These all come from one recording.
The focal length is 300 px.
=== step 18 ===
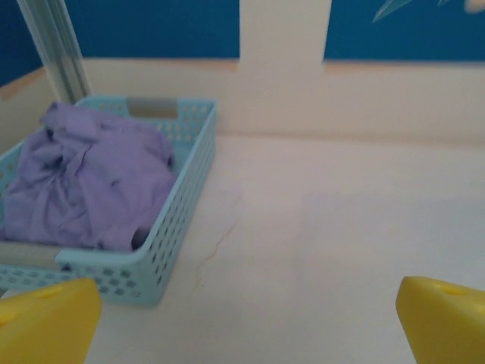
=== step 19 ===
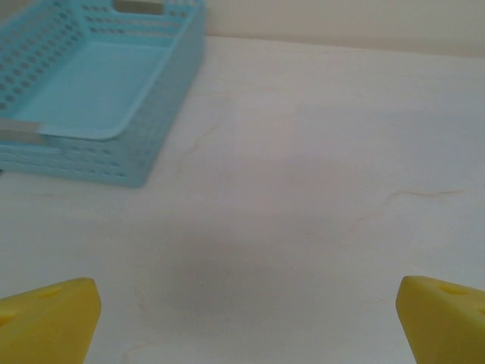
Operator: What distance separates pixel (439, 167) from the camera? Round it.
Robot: 12 inches.
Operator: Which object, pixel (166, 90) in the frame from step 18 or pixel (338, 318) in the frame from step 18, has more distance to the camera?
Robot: Pixel (166, 90) in the frame from step 18.
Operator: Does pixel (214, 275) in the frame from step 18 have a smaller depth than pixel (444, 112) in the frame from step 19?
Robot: Yep.
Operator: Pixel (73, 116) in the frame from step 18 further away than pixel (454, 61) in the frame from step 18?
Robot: Nope.
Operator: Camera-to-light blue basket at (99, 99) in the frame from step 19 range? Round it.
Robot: 15 inches.
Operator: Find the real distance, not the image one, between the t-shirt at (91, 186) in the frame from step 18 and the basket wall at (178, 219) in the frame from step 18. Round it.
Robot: 4 inches.
